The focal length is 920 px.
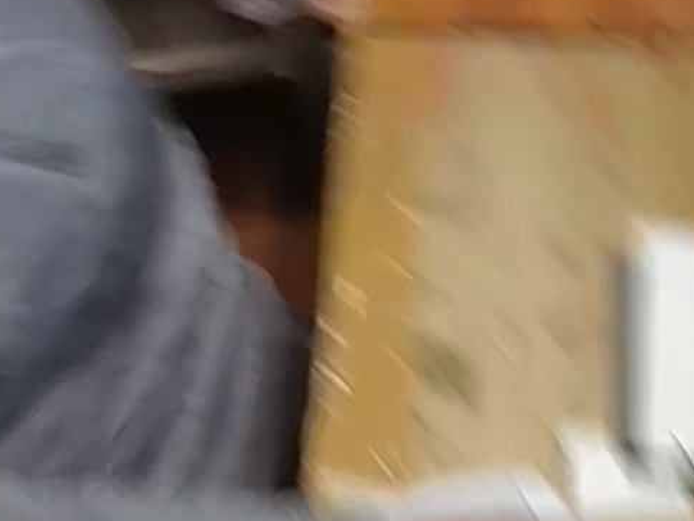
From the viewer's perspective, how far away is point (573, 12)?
21.93 inches

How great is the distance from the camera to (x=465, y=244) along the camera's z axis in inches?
18.95

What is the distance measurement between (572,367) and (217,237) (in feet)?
1.500

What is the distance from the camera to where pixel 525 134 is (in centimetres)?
50.7

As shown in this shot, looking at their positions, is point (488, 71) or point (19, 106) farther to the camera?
point (19, 106)

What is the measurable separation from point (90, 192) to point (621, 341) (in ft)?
1.179

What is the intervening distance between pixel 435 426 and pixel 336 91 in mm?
203

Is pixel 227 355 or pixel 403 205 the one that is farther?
pixel 227 355

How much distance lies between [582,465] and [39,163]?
39.5 cm

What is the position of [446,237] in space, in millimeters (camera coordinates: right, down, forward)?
(52, -12, 482)

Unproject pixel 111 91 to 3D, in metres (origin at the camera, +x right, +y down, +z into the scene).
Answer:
(-0.163, -0.117, 0.640)

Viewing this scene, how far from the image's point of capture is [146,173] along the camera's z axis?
2.118 feet

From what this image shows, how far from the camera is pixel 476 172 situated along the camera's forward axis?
49.8 cm

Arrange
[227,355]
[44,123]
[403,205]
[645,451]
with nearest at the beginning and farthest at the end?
[645,451] → [403,205] → [44,123] → [227,355]

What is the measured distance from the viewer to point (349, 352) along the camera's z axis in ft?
1.515

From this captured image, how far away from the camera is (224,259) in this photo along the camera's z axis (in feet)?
2.822

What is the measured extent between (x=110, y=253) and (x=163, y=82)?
582 mm

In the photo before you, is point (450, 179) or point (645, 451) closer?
point (645, 451)

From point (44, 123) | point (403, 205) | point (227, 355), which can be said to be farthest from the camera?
point (227, 355)

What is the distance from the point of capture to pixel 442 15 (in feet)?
1.844

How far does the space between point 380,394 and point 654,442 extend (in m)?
0.129

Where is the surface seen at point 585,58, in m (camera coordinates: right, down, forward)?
(0.143, -0.121, 0.537)

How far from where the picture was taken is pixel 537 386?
448 millimetres
